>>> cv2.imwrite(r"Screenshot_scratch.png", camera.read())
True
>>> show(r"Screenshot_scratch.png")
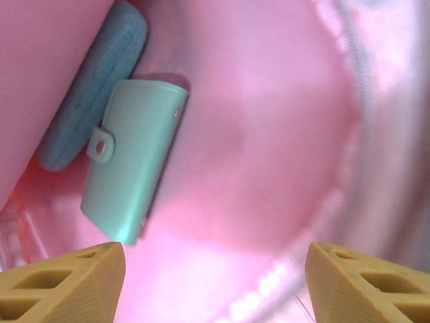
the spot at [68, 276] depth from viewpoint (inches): 2.7
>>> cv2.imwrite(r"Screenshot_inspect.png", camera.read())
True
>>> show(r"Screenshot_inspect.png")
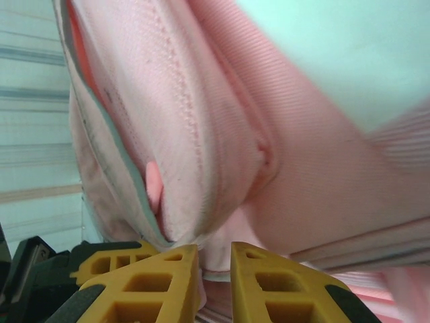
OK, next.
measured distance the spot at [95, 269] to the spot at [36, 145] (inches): 19.9
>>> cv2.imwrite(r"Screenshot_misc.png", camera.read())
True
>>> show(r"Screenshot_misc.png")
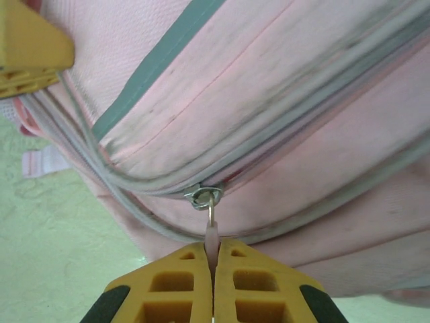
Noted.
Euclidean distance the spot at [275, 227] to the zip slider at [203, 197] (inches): 1.4
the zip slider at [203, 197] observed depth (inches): 4.2
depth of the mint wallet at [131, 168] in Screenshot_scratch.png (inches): 6.4
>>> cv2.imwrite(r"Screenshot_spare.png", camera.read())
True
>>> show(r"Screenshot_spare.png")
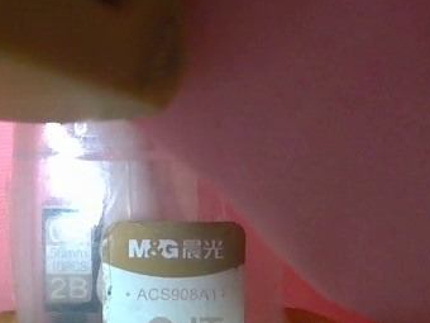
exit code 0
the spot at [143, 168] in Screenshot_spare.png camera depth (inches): 2.8
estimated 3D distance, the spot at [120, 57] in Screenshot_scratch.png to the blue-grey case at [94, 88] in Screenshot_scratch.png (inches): 1.0
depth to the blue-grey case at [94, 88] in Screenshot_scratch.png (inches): 6.9
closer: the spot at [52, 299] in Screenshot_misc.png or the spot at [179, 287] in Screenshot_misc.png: spot at [179, 287] in Screenshot_misc.png
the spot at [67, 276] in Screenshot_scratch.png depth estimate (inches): 2.7
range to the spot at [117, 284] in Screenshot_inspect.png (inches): 2.5
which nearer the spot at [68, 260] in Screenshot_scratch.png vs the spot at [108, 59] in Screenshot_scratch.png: spot at [68, 260] in Screenshot_scratch.png
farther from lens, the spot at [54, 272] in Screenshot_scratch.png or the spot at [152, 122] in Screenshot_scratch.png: spot at [152, 122] in Screenshot_scratch.png
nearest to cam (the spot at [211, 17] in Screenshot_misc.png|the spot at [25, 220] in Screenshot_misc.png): spot at [211, 17] in Screenshot_misc.png
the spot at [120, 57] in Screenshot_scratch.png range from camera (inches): 6.9
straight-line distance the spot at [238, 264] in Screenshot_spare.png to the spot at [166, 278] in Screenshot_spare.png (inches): 0.4
